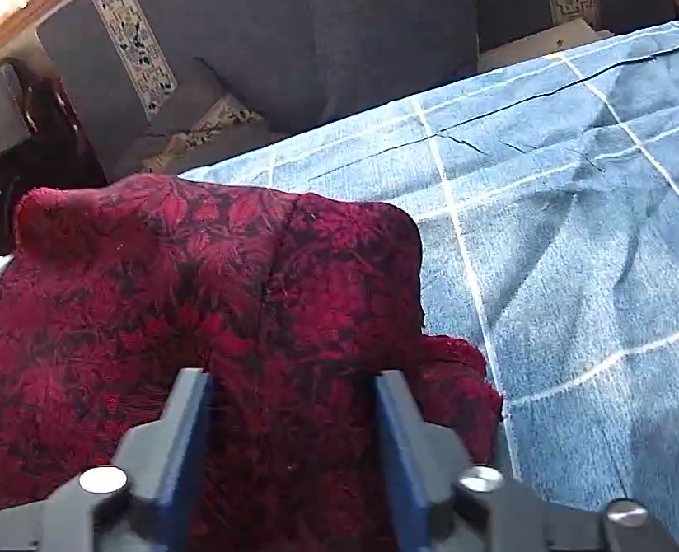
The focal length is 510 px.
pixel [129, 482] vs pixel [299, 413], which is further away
pixel [299, 413]
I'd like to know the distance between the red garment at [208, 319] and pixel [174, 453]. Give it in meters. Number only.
0.058
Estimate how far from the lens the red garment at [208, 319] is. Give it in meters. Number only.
0.138
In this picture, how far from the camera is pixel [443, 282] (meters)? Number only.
0.244
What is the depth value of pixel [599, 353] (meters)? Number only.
0.183
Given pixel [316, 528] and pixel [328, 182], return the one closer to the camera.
pixel [316, 528]
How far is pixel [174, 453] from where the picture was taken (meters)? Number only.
0.084
